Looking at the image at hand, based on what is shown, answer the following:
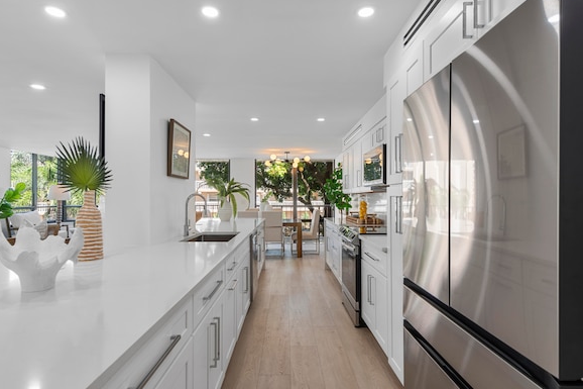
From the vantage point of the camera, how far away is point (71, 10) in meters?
2.01

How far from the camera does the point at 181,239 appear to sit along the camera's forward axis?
303cm

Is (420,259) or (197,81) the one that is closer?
(420,259)

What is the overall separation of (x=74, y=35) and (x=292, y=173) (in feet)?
25.1

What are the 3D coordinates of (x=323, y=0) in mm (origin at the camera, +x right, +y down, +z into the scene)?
(177, -1084, 1932)

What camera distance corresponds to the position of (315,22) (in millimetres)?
2170

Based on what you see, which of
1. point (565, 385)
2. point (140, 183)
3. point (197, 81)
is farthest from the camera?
point (197, 81)

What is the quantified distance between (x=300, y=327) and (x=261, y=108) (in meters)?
2.60

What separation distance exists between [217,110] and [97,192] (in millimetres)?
2558

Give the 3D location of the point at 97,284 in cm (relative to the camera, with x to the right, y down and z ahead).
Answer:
(-80, 37, 138)

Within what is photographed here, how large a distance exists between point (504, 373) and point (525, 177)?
1.70 ft

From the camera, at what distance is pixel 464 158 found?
1.10 metres

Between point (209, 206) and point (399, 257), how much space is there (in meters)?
8.43

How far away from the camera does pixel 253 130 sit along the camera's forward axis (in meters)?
5.71

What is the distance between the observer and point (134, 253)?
7.25 feet

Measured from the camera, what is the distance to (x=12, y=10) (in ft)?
6.61

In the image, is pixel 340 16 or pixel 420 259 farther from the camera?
pixel 340 16

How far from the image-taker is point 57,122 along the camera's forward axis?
508cm

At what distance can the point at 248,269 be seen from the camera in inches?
139

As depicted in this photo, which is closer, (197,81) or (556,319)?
(556,319)

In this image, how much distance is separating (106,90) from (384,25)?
6.95 ft

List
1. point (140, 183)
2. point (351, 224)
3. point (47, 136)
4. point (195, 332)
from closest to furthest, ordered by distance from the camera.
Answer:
point (195, 332) → point (140, 183) → point (351, 224) → point (47, 136)

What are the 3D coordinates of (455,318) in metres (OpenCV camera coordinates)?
(0.56, 0.43, 1.17)
